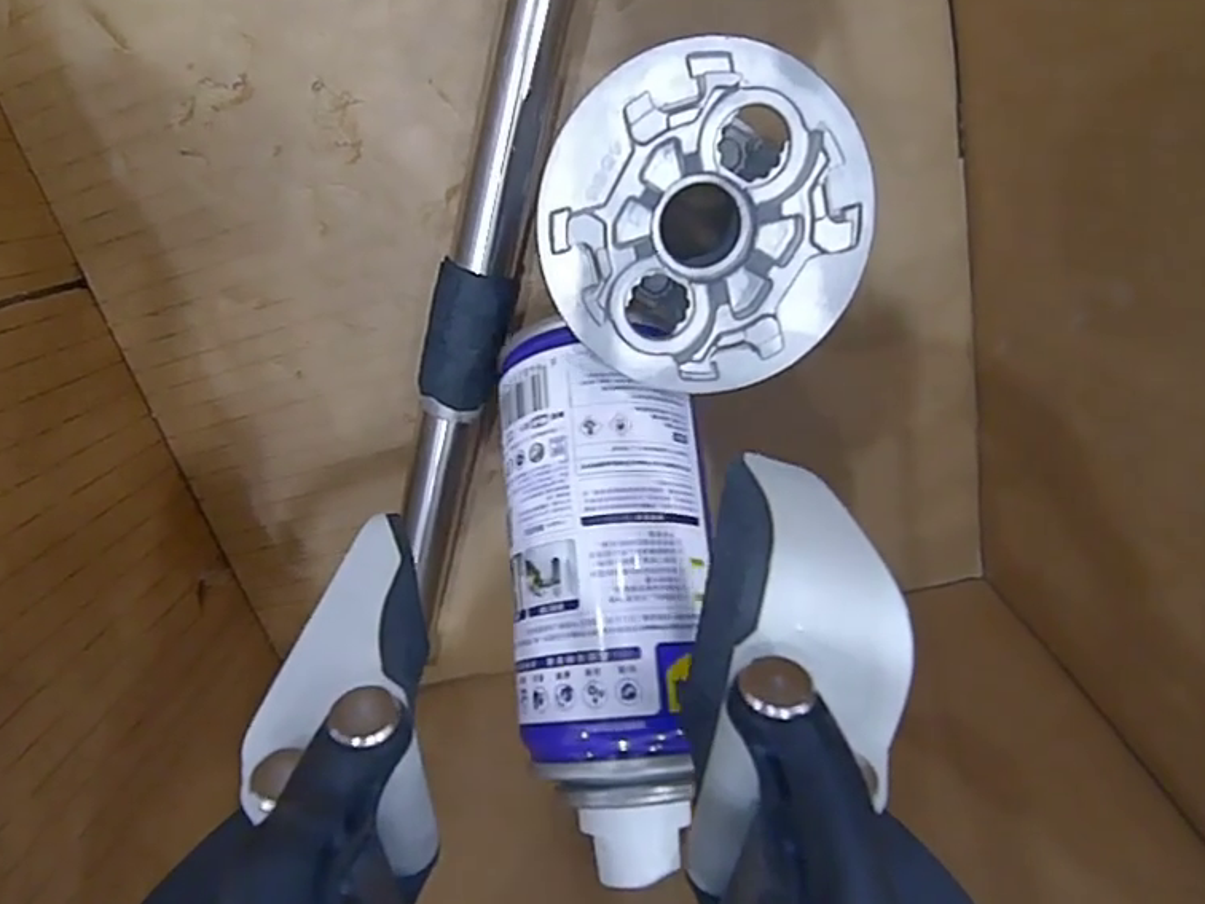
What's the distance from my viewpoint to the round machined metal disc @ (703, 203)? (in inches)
Close to 5.2 inches.
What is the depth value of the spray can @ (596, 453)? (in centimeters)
Close to 15.4 centimeters.
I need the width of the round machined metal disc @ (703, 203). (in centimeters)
My estimate is 5.8 centimeters.
